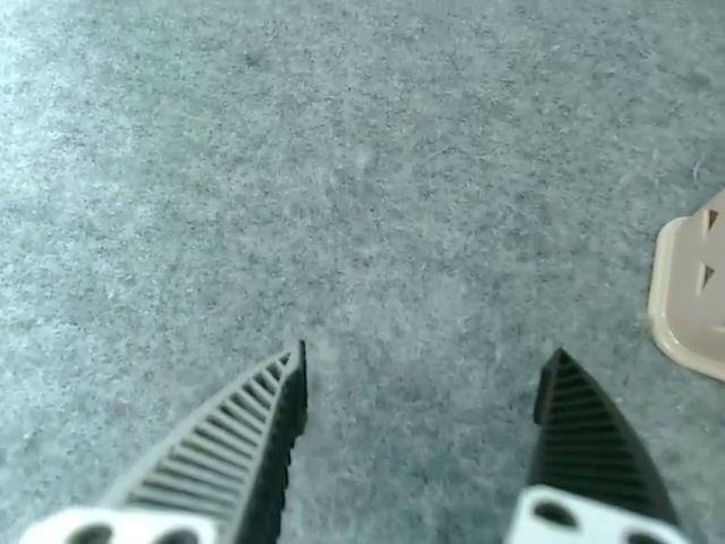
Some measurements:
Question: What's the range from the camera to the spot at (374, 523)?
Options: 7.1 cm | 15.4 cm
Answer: 15.4 cm

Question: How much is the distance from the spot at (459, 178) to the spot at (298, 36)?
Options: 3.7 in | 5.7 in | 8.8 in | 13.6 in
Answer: 3.7 in

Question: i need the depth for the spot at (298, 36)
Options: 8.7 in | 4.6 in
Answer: 8.7 in

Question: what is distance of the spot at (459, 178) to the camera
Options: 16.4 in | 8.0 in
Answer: 8.0 in

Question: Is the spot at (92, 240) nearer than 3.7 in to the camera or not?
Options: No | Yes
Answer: No

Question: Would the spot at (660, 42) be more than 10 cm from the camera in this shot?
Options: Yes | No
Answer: Yes

